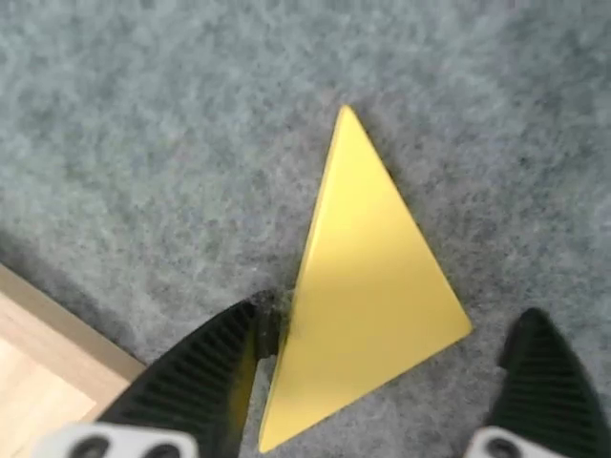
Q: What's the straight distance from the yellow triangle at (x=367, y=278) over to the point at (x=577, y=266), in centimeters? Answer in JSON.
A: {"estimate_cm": 6.4}
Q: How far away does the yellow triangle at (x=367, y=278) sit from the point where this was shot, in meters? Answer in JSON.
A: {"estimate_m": 0.110}
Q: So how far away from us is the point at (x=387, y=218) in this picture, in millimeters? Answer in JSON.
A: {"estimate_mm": 108}
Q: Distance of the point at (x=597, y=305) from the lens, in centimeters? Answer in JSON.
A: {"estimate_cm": 12.9}
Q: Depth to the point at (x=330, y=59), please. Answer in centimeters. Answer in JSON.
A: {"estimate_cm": 10.2}
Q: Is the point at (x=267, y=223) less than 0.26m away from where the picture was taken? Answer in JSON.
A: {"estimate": true}
